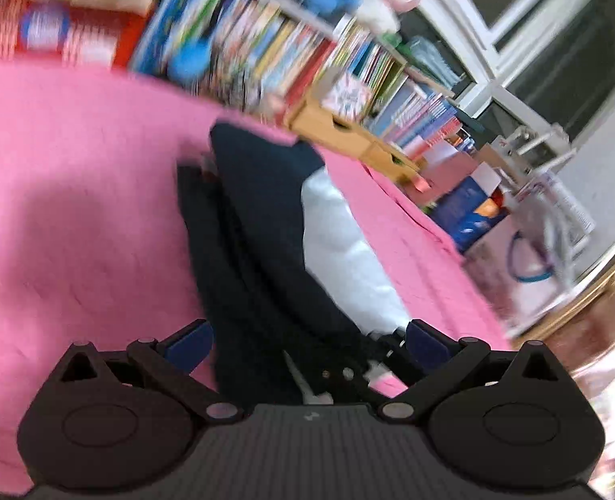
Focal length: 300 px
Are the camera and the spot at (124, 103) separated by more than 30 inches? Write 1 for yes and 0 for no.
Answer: 0
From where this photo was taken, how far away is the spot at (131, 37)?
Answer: around 12.5 inches
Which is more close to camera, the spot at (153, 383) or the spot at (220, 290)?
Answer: the spot at (153, 383)
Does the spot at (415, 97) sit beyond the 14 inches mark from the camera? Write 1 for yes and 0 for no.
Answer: 1
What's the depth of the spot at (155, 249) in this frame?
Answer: around 8.7 inches
